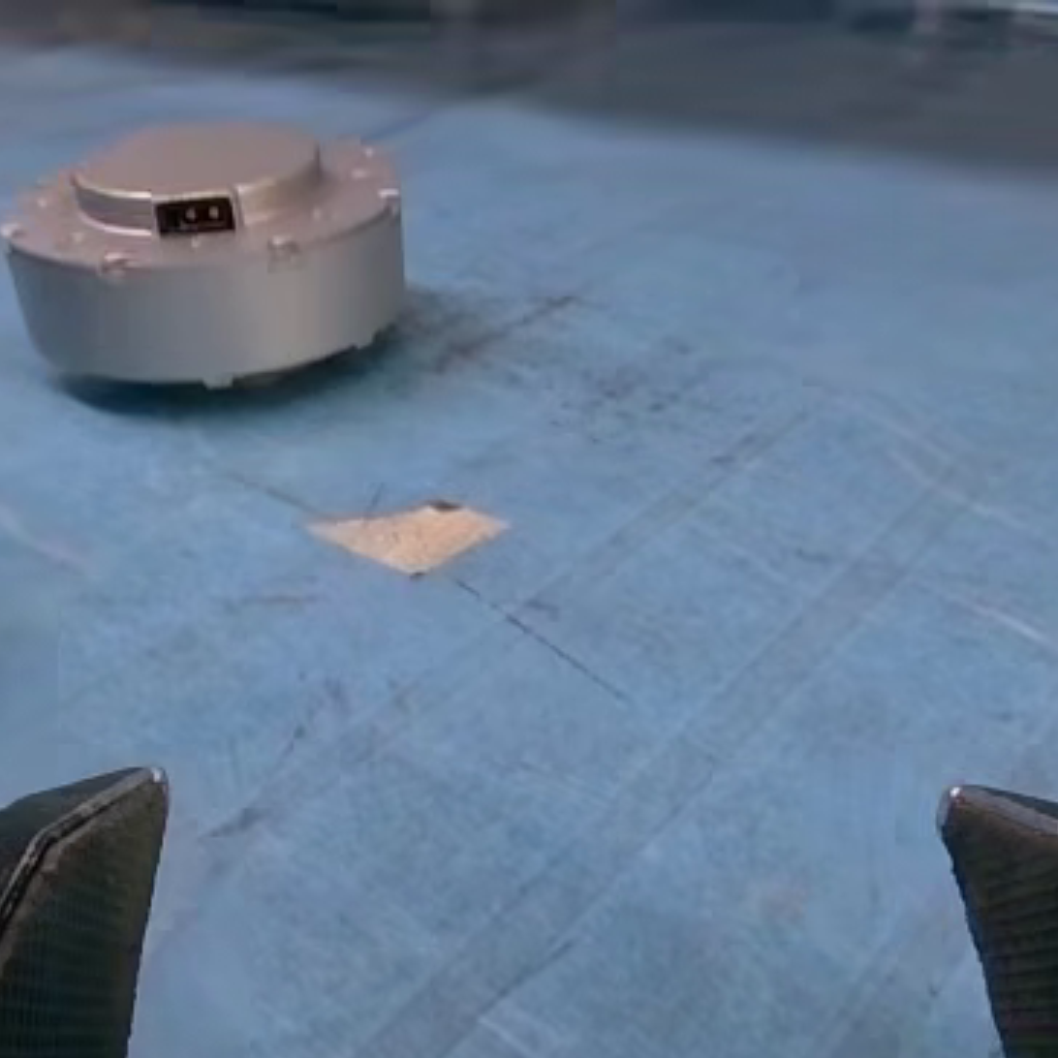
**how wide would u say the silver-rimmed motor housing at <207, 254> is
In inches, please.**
Side to side, the width of the silver-rimmed motor housing at <207, 254> is about 3.4 inches.

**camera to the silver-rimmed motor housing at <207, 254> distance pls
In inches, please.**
The z-distance from the camera to the silver-rimmed motor housing at <207, 254> is 9.4 inches.

